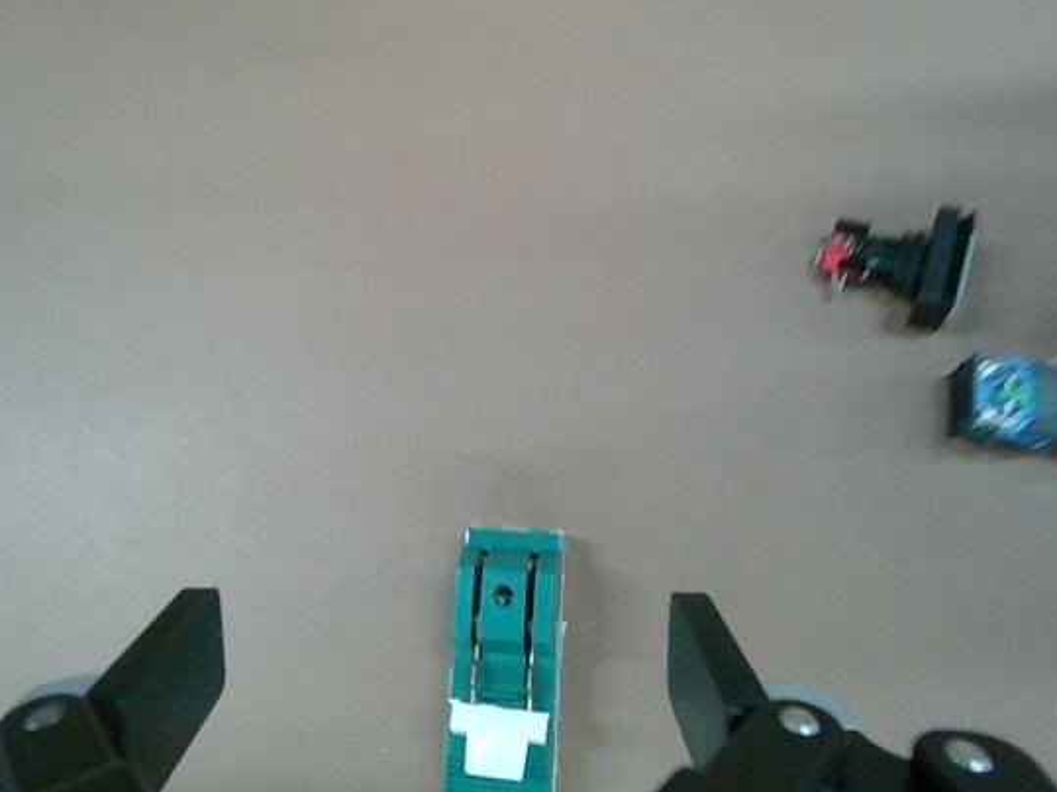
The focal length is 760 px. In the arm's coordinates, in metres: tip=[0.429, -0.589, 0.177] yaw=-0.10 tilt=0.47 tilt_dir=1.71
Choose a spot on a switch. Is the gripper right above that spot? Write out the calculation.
Switch: at (506, 685)
Spot straight below the gripper: (514, 636)
Gap right in the picture: about -0.004 m
Gap up in the picture: about -0.019 m
Picture right, in the arm's axes = (cos(yaw), sin(yaw)) = (cos(-0.10), sin(-0.10)) = (0.995, -0.100)
Picture up, in the arm's axes = (-sin(yaw), cos(yaw)) = (0.100, 0.995)
Move = gap right * picture right + gap up * picture up = -0.004 * (0.995, -0.100) + (-0.019) * (0.100, 0.995) = (-0.006, -0.019) m
Target = tip + move = (0.429, -0.589) + (-0.006, -0.019) = (0.423, -0.608) m
Distance to move = sqrt((-0.006)^2 + (-0.019)^2) = 0.01992 m
Lined up (within 0.02 m)? 0.01992 < 0.02, so yes
